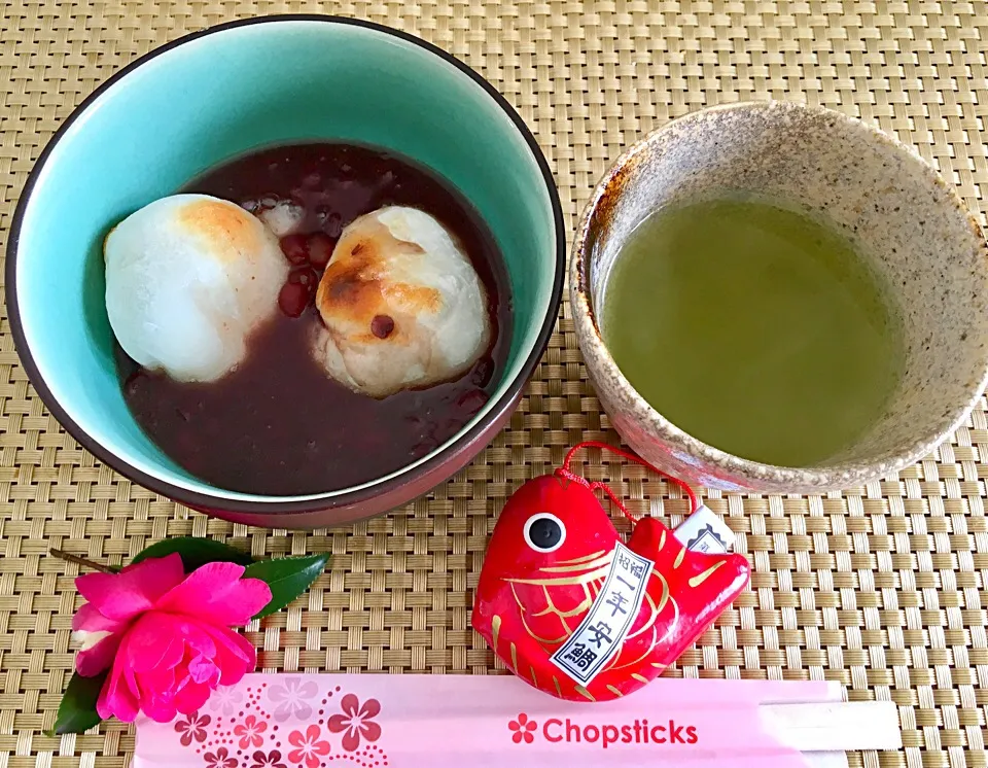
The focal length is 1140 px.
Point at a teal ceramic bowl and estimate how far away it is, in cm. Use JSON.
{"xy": [228, 124], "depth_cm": 30.6}
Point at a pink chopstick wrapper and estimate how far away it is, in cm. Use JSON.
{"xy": [472, 725], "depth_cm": 28.3}
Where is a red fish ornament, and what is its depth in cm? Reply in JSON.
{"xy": [594, 590], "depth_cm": 27.5}
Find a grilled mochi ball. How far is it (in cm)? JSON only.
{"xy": [399, 305], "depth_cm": 28.1}
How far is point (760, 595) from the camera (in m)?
0.302
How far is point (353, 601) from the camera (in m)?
0.299
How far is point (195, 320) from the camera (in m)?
0.280
